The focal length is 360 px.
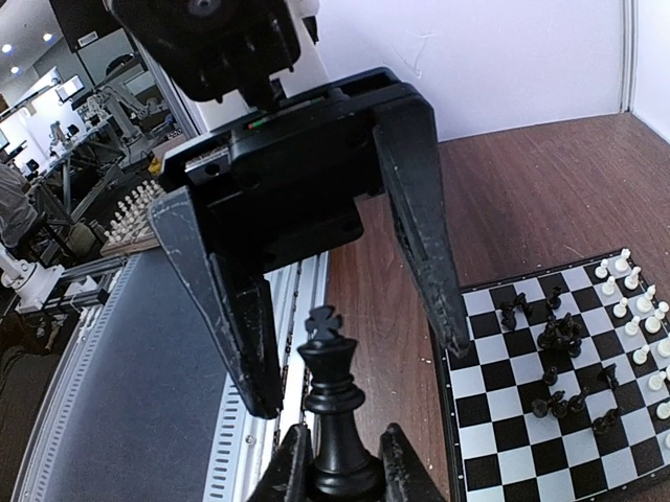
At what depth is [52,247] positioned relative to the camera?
2474mm

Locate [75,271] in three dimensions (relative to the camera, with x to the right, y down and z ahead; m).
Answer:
(-0.716, 0.062, 0.779)

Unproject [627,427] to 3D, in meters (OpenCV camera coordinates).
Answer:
(0.267, 0.166, 0.225)

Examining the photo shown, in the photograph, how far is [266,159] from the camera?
0.117 metres

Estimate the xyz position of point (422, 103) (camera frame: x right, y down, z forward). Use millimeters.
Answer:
(27, -47, 107)

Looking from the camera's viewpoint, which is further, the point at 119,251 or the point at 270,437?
the point at 119,251

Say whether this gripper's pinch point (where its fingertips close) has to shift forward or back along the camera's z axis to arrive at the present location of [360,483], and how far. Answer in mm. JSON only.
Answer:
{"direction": "back", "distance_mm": 26}

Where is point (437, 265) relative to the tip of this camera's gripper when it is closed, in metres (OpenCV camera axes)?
(0.025, -0.050, 0.003)

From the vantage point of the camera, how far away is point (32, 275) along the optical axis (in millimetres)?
709

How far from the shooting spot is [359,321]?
0.439m

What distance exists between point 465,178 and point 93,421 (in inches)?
29.16

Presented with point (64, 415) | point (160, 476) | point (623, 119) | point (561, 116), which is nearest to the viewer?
point (160, 476)

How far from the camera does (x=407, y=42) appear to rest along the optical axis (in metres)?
0.602

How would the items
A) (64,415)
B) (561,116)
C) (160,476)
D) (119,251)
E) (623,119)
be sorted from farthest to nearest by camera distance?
(119,251)
(561,116)
(623,119)
(64,415)
(160,476)

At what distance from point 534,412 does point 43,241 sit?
356.5 cm

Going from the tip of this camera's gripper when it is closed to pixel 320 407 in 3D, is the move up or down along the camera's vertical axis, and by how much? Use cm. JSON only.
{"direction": "up", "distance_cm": 2.0}

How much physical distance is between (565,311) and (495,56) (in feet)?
1.746

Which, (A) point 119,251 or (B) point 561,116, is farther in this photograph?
(A) point 119,251

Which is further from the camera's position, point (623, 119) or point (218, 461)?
point (623, 119)

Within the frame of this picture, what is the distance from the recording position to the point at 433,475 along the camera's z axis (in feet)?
0.919

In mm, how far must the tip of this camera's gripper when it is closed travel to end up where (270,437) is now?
316

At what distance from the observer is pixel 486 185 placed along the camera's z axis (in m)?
0.550

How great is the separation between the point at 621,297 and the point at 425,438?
27.3cm

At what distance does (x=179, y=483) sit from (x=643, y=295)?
590mm

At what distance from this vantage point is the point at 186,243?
106mm

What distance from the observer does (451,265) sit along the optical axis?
0.311 feet

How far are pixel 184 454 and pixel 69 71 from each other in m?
4.171
